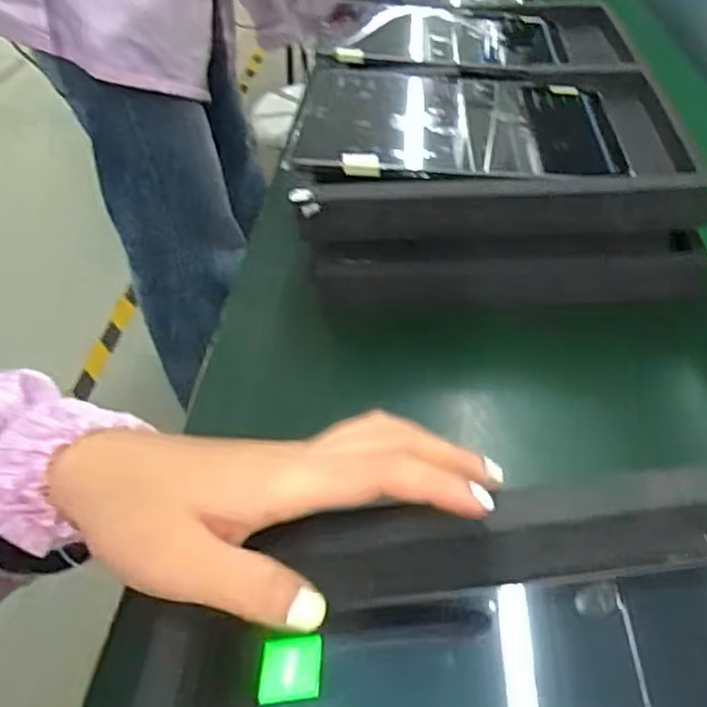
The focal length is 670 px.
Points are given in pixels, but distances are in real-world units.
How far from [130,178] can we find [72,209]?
106.9 centimetres

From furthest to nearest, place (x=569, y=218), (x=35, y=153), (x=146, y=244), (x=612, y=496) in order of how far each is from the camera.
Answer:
(x=35, y=153) > (x=146, y=244) > (x=569, y=218) > (x=612, y=496)

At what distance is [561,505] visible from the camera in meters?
0.268

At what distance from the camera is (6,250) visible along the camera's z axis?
2.000 m

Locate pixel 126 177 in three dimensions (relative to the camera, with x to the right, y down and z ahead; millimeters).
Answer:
(-309, -251, 999)

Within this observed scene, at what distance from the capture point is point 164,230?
1041 millimetres

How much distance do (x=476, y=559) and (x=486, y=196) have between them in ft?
0.847

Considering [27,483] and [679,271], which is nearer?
[27,483]

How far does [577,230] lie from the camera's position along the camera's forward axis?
0.452 meters

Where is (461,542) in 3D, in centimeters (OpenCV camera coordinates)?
(4.4, 7.3, 26.9)

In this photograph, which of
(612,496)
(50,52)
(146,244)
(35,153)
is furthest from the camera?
(35,153)

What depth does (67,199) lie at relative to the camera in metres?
1.944

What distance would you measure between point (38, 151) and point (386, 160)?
1.700m

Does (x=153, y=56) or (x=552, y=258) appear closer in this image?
(x=552, y=258)

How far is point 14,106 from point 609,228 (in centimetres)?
186.4

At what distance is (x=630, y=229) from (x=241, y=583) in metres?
0.344

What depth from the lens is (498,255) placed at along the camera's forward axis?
47.9cm

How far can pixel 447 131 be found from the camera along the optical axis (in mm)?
511

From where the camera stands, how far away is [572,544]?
269 millimetres

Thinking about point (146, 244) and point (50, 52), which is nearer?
point (50, 52)

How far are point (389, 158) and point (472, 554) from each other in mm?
304

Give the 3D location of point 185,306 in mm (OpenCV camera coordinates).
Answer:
(-249, -77, 1107)

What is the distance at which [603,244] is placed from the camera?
0.459 m
